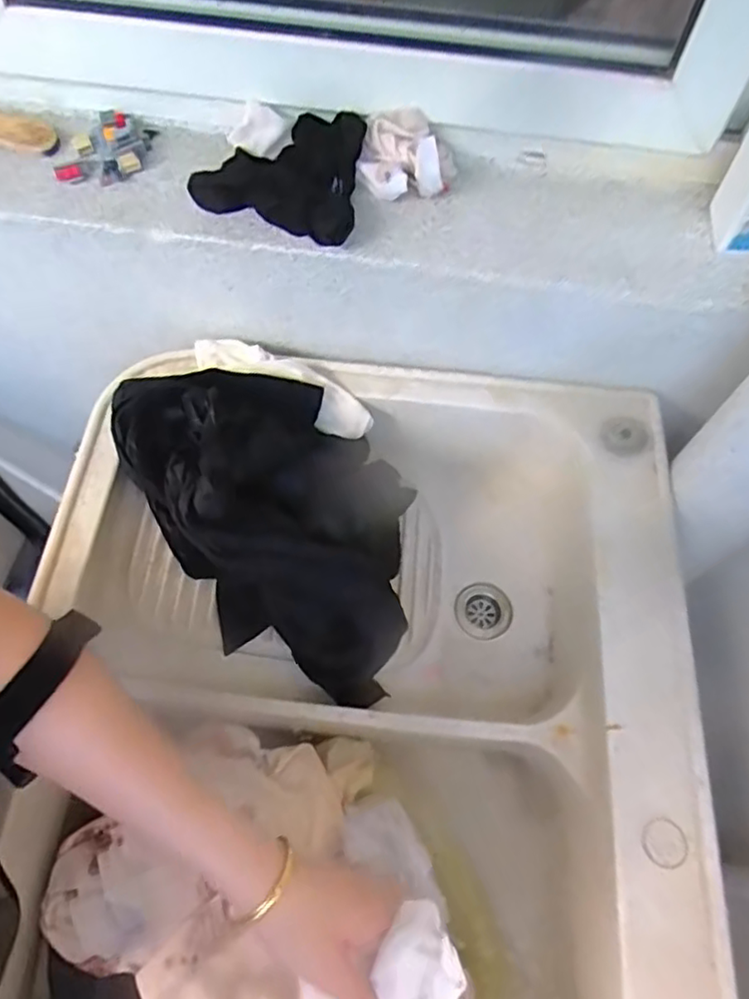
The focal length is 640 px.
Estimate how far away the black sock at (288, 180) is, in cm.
60.2
